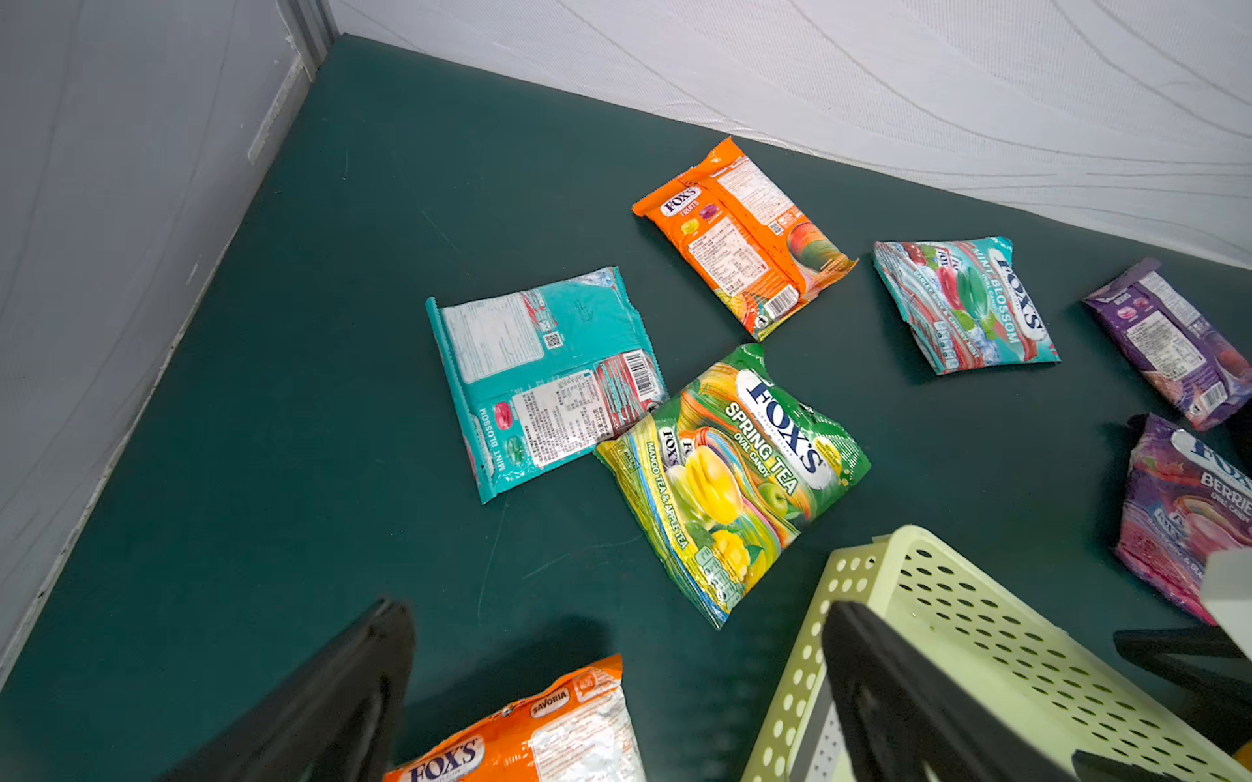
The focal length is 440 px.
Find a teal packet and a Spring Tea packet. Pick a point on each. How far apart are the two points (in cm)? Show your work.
Teal packet: pixel (545, 354), depth ≈ 31.2 cm
Spring Tea packet: pixel (737, 463), depth ≈ 31.2 cm
Offset across the image ≈ 15.4 cm
Depth offset = 31.2 − 31.2 = 0.0 cm
Straight-line distance = √(offset across the image² + depth offset²) = √(15.4² + 0.0²) = 15.4 cm
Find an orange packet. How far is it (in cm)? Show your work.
Position in the image: (758, 251)
Edges: (684, 173), (808, 302)
Span in pixels = √((808 − 684)² + (302 − 173)²) = 179 px
Actual span ≈ 16.2 cm
Depth = focal length × actual span / span in pixels = 440 × 16.2 / 179 = 39.8 cm
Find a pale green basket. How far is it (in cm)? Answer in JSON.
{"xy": [1041, 682], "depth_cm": 26.2}
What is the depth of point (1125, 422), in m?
0.409
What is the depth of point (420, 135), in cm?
39.0
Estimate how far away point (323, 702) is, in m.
0.071
